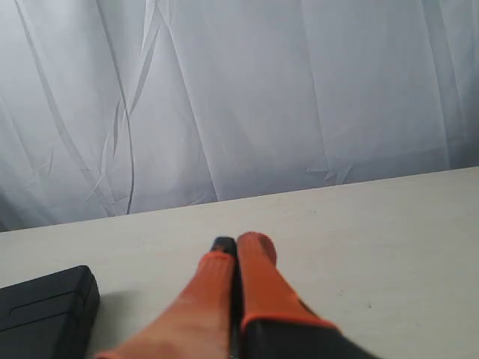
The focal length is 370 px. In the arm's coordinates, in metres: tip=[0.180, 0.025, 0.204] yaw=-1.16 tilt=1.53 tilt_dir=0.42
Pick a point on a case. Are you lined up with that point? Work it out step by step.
Case: pixel (46, 311)
Spot straight below the gripper: below the image
Gap right in the image ≈ -0.270 m
Gap up in the image ≈ 0.236 m
Image right, in the arm's axes = (cos(yaw), sin(yaw)) = (cos(-1.16), sin(-1.16)) = (0.399, -0.917)
Image up, in the arm's axes = (-sin(yaw), cos(yaw)) = (0.917, 0.399)
Move = gap right · image right + gap up · image up = -0.270 · (0.399, -0.917) + 0.236 · (0.917, 0.399) = (0.109, 0.342) m
Goal = tip + move = (0.180, 0.025) + (0.109, 0.342) = (0.289, 0.367) m
Distance to move = √(0.109² + 0.342²) = 0.359 m
Lined up (within 0.02 m)? 0.359 ≥ 0.02, so no
